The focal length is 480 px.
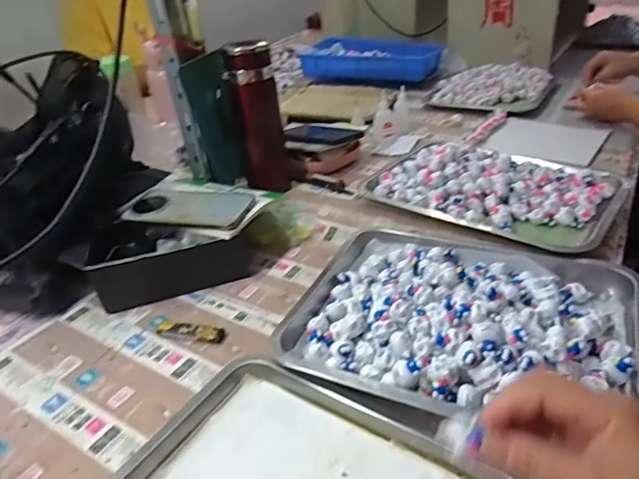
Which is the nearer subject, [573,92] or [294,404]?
[294,404]

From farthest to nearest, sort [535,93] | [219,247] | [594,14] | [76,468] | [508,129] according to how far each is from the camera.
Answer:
[594,14]
[535,93]
[508,129]
[219,247]
[76,468]

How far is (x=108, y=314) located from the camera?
616 millimetres

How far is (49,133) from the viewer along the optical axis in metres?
0.666

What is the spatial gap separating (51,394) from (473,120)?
2.862 feet

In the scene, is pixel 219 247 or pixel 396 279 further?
pixel 219 247

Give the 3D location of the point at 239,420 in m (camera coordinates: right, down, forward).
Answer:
(-0.073, 0.168, 0.450)

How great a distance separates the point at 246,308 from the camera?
59.2 cm

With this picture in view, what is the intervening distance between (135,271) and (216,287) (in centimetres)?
10.0

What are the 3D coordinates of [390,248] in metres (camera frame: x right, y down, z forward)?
(0.094, 0.012, 0.623)

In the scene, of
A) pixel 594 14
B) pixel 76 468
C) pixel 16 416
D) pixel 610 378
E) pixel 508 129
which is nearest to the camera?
pixel 610 378

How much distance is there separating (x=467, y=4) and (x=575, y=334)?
3.486 feet

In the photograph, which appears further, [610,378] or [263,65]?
[263,65]

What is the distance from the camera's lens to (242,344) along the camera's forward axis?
0.544 meters

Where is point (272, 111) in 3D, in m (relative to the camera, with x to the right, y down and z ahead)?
(-0.071, -0.200, 0.747)

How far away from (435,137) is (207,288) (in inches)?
21.36

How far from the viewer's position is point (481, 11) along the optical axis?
1201mm

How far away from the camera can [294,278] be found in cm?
63.1

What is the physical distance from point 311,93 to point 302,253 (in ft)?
2.245

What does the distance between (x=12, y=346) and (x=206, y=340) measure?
0.775 ft

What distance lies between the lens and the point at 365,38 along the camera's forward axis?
1.408 meters

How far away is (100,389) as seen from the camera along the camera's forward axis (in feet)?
1.694

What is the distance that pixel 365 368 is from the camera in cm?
45.4
